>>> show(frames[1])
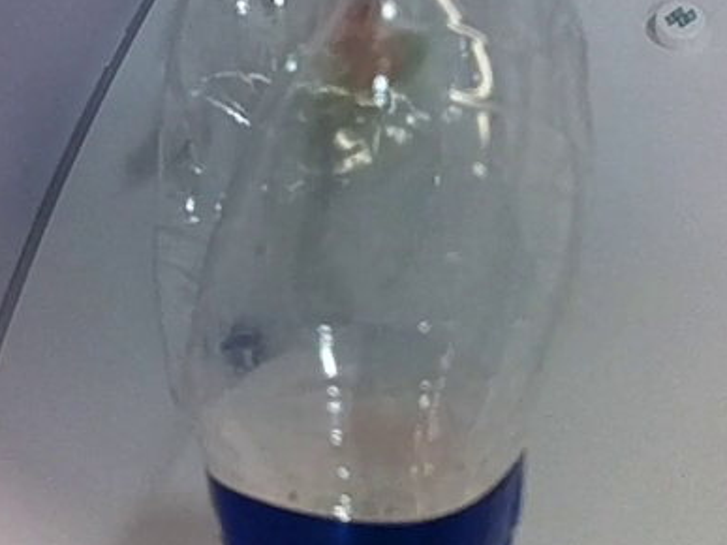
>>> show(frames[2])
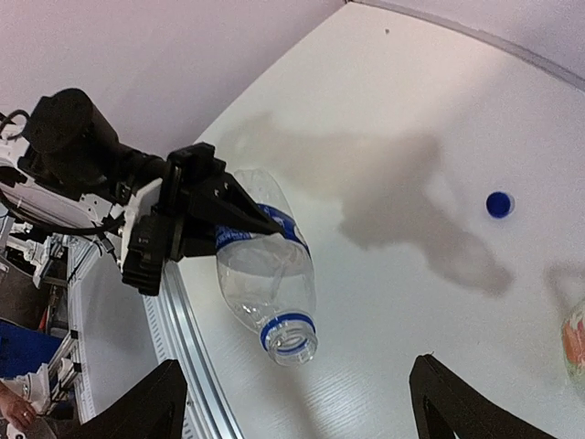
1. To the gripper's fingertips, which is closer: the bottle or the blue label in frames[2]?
The bottle.
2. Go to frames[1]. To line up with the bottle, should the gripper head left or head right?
Right.
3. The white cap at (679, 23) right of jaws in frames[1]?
Yes.
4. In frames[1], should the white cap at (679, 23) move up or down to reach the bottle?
Down.
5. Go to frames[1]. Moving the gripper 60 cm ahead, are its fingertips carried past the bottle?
Yes.
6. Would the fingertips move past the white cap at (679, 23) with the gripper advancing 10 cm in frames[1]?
No.
